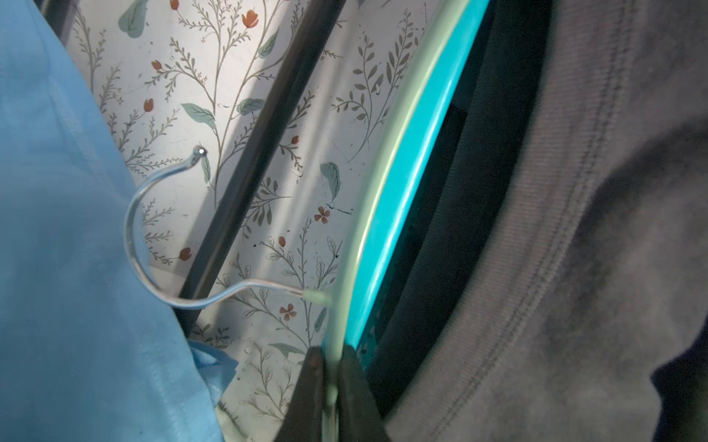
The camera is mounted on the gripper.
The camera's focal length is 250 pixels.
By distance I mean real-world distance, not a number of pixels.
<question>Between the spot at pixel (388,20) and the spot at pixel (535,269), what's the distance?</question>
<answer>16.6 cm</answer>
<question>Please report the distance between the lens and the spot at pixel (535,269).</question>
<answer>7.7 cm</answer>
<question>distance between the spot at pixel (184,200) and the spot at pixel (120,134)?</question>
<answer>6.4 cm</answer>
<question>How far apart, point to point, are the spot at pixel (568,259) and the spot at pixel (218,129)?</question>
<answer>20.6 cm</answer>
<question>depth from camera for the spot at pixel (388,20)</question>
<answer>16.5 cm</answer>
<question>Identify whichever of the spot at pixel (568,259) and the spot at pixel (184,200) lies farther from the camera.</question>
<answer>The spot at pixel (184,200)</answer>
<question>What's the camera's distance to the spot at pixel (138,153)?</question>
<answer>18.8 cm</answer>
<question>Compute the depth of the spot at pixel (120,134) in camera coordinates.</question>
<answer>18.6 cm</answer>
